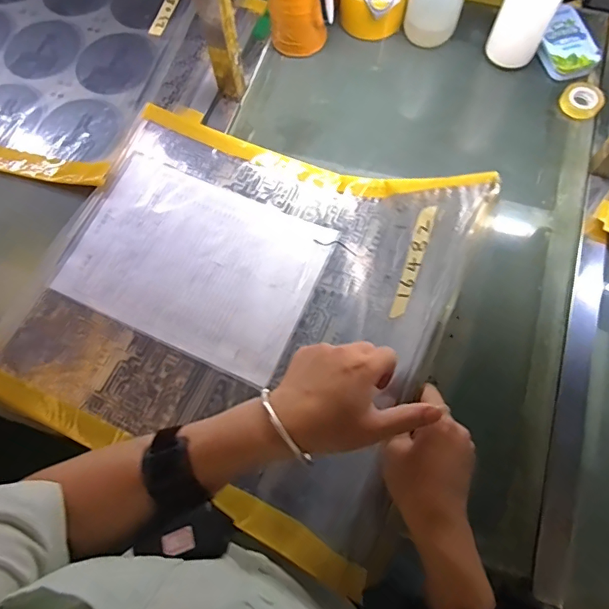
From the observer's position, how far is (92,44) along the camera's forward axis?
2.253 ft

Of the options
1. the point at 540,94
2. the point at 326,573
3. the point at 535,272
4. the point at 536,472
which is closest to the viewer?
the point at 326,573

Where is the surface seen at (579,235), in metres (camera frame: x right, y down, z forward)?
(0.341, -0.086, 0.571)

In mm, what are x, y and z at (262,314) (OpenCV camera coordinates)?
(-51, 12, 540)

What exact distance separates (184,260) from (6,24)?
0.513 meters

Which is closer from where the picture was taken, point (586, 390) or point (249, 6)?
point (586, 390)

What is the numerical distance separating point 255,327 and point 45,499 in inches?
10.85

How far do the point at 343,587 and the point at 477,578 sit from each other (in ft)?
0.379

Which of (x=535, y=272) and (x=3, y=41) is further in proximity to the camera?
(x=3, y=41)

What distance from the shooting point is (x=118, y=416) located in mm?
499

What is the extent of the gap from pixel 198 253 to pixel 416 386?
31.4 cm

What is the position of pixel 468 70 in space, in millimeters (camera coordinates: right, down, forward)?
(248, -354, 693)

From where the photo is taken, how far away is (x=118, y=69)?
662 millimetres

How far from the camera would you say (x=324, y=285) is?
54.2 cm

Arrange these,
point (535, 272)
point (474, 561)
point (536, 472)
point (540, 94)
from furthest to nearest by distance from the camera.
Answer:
point (540, 94) → point (535, 272) → point (536, 472) → point (474, 561)

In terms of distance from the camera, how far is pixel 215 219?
1.897 ft

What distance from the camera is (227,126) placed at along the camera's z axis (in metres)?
0.633

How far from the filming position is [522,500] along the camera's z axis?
469mm

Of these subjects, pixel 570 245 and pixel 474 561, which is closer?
pixel 474 561

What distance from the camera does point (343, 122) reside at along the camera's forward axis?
0.778m

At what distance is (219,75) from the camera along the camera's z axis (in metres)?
0.612

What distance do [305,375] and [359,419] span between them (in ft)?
0.180

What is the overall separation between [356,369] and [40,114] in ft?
1.955
